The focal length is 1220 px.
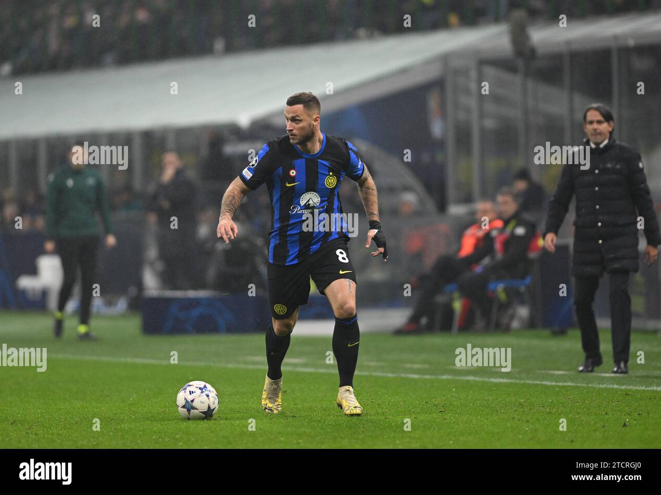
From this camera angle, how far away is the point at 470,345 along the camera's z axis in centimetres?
1337

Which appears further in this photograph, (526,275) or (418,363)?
(526,275)

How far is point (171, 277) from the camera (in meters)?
16.8

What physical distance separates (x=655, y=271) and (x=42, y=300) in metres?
10.6

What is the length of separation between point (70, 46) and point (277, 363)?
23.4 m

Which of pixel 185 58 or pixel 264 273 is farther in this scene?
pixel 185 58

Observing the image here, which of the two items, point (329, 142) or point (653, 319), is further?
point (653, 319)

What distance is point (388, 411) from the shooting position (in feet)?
26.7

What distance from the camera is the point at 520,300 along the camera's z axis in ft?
51.1

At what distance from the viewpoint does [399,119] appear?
2256cm

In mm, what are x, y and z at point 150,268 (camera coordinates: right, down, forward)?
(-2708, 315, 18312)

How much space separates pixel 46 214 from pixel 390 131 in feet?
30.4

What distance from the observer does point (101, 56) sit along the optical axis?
29.5 m

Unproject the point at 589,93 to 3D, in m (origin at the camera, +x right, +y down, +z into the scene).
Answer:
(4.27, -2.54, 20.13)

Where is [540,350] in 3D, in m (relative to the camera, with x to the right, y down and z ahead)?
(2.20, 1.08, 12.76)

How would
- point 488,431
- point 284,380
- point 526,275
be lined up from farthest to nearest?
point 526,275, point 284,380, point 488,431

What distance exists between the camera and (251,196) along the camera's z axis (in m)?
18.6

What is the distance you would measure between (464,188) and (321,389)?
12.3 m

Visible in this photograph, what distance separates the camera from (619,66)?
1966cm

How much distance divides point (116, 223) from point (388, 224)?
5.95 metres

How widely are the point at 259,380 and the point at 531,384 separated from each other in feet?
7.52

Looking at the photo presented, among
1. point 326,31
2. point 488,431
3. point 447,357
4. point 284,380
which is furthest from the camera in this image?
point 326,31

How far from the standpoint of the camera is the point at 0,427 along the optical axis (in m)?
7.66
